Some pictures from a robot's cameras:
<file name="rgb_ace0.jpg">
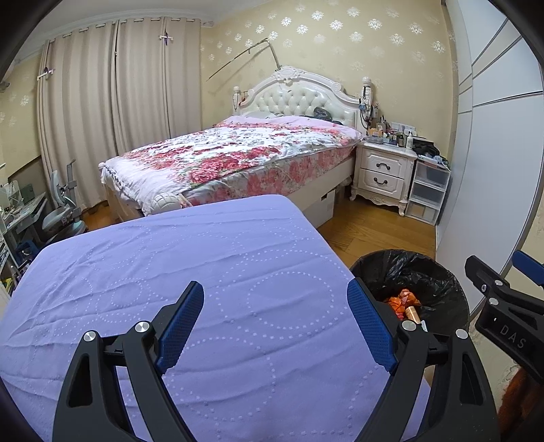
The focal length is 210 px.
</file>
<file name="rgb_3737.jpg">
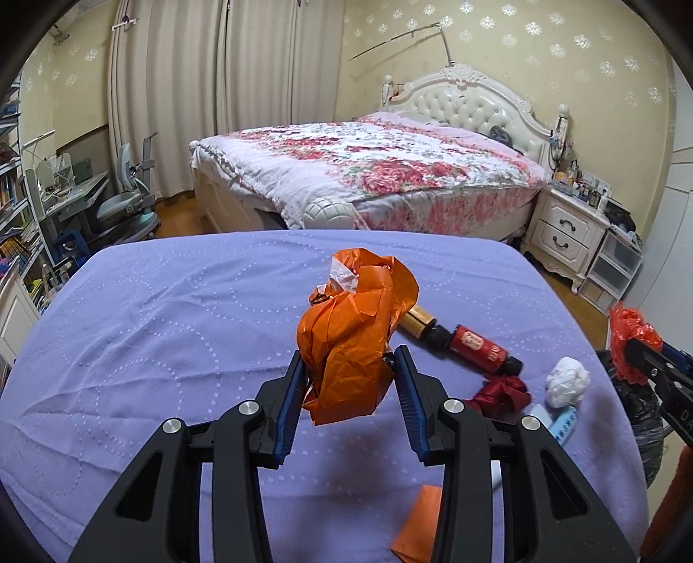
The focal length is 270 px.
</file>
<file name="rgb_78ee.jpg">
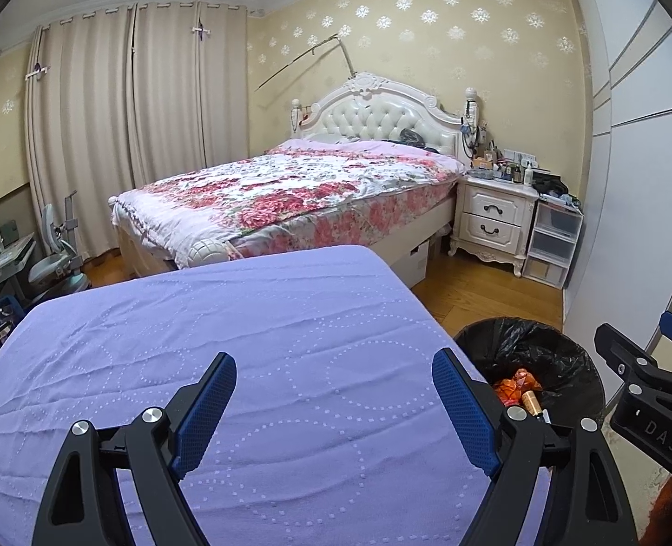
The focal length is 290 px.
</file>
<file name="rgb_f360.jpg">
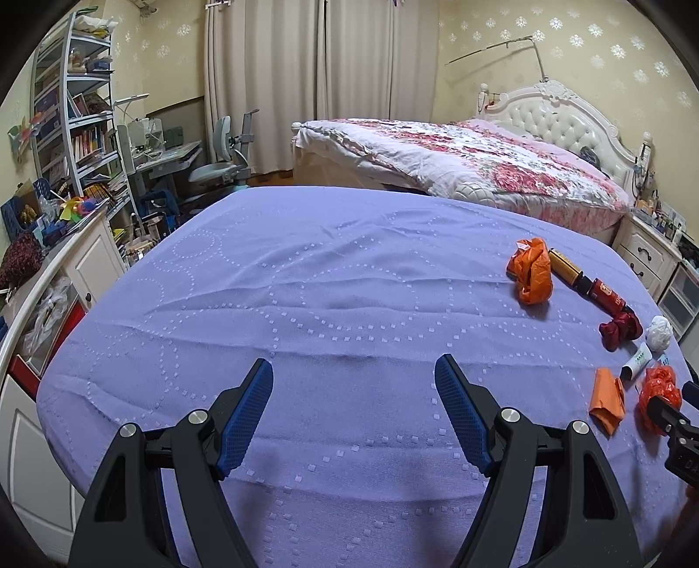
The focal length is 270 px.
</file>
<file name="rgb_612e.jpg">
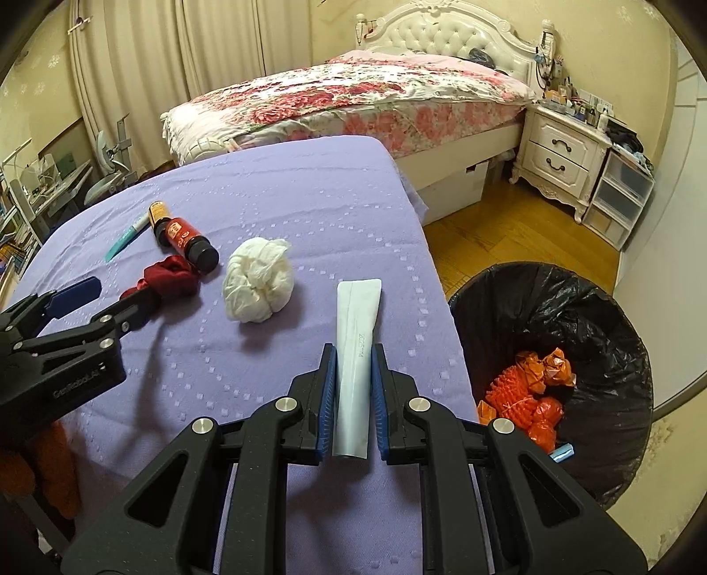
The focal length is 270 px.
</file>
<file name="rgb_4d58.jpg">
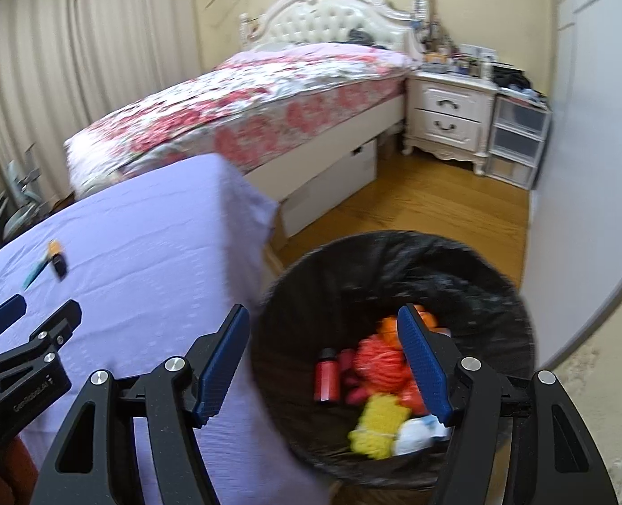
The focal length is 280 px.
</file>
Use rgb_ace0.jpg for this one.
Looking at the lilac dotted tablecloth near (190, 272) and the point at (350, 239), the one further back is the point at (350, 239).
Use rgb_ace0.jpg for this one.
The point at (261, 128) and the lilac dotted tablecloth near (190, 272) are 1.79 metres apart.
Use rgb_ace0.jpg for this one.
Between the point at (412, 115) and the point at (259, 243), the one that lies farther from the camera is the point at (412, 115).
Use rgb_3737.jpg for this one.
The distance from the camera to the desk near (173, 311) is 0.23 metres.
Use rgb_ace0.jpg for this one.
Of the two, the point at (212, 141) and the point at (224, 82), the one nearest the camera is the point at (212, 141).
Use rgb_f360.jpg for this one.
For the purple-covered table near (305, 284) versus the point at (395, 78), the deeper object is the point at (395, 78).
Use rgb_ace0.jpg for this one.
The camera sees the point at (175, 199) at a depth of 0.51 metres.
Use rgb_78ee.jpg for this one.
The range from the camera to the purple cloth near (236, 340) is 0.30 metres.
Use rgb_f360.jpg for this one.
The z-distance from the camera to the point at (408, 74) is 2.16 metres.
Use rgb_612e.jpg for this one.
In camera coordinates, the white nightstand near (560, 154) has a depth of 1.05 metres.
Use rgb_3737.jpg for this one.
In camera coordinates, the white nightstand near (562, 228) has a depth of 1.26 metres.
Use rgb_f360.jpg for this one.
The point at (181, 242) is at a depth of 0.31 metres.
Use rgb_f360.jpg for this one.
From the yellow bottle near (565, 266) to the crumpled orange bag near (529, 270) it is 0.09 metres.
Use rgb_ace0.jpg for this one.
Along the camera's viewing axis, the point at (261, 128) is 1.77 metres out.
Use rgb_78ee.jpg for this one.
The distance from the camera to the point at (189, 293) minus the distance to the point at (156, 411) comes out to 0.33 metres.
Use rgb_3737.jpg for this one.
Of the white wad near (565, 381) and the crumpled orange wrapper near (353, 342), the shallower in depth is the crumpled orange wrapper.
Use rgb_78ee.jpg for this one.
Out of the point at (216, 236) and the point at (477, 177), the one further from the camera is the point at (477, 177).
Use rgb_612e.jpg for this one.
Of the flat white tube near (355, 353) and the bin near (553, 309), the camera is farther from the bin.
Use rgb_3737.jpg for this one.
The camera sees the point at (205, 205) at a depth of 1.65 metres.
